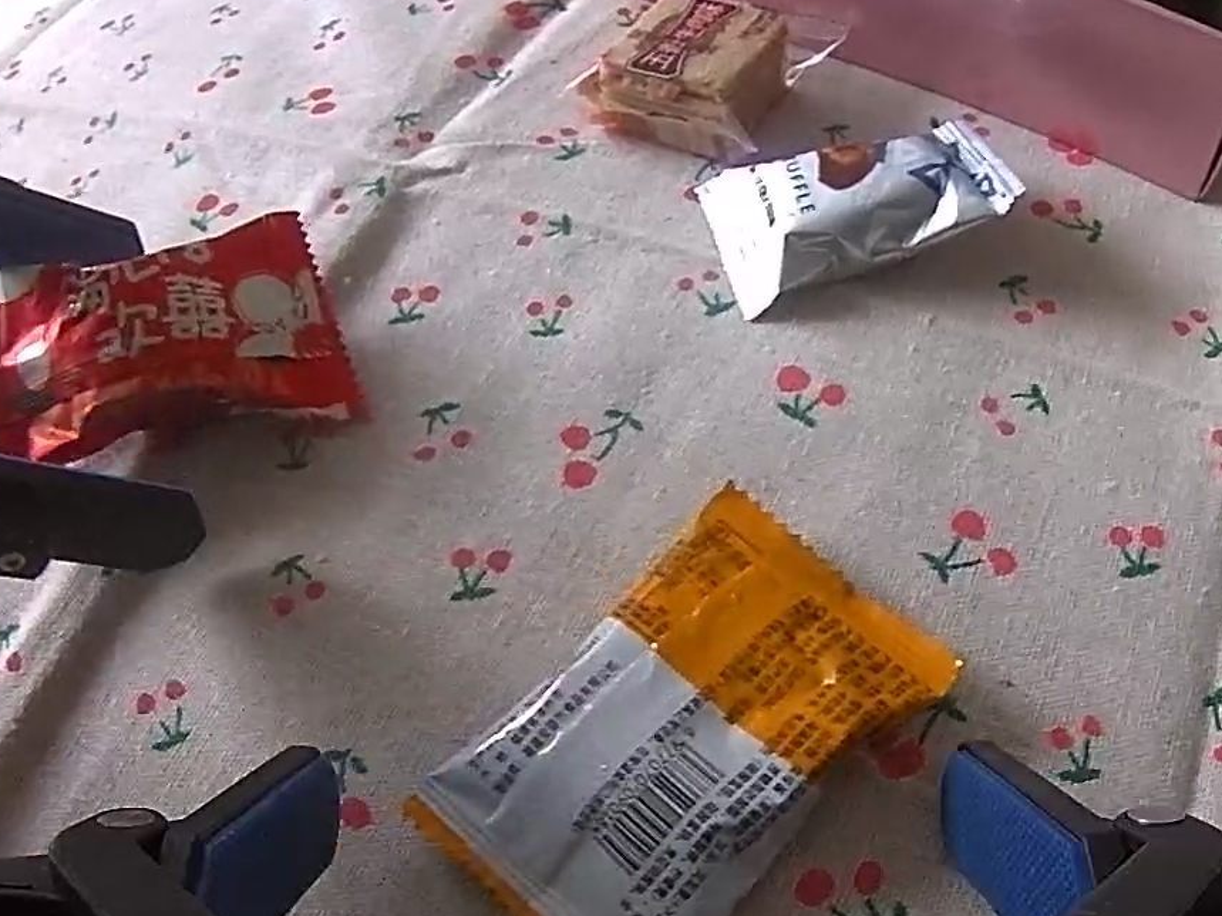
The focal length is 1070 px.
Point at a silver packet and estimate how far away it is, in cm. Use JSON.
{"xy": [840, 212], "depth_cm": 20.3}
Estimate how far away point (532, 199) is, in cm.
23.2
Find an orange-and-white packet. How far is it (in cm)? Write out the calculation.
Position in the image: (642, 790)
Endpoints: (580, 650), (790, 837)
Span in pixels = √((790 − 580)² + (837 − 650)²) = 281 px
Actual span ≈ 4.2 cm
Distance from the camera = focal length × actual span ÷ span in pixels = 1070 × 4.2 ÷ 281 = 16.0 cm
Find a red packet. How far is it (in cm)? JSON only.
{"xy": [81, 360], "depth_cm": 17.8}
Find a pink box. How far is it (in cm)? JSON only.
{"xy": [1069, 57], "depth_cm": 21.4}
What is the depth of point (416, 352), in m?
0.211
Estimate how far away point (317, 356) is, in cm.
19.8
